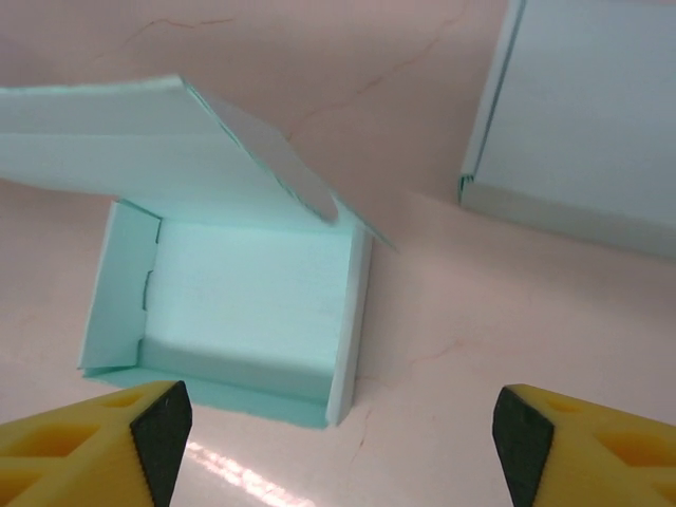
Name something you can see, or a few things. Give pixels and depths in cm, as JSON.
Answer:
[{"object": "tray", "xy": [243, 306], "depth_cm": 25.6}]

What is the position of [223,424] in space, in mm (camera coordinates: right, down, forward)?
(-67, 102, 247)

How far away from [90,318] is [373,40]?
0.794 ft

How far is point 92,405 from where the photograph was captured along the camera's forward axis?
7.7 centimetres

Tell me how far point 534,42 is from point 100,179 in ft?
0.700

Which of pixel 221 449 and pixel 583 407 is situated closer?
pixel 583 407

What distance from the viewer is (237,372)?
25.0 cm

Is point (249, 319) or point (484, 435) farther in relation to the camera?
point (249, 319)

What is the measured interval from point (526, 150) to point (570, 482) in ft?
0.515

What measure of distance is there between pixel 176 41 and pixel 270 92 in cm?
9.4

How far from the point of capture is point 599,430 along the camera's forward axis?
0.228ft

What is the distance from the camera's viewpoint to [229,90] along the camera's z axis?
28.7 centimetres

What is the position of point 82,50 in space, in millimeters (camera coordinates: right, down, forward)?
(-203, -163, 329)

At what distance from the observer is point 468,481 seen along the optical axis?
0.208 m

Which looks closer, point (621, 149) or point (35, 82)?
point (621, 149)

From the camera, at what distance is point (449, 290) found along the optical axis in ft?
0.745

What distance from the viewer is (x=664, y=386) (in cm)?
19.4

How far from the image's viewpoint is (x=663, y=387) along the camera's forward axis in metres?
0.194
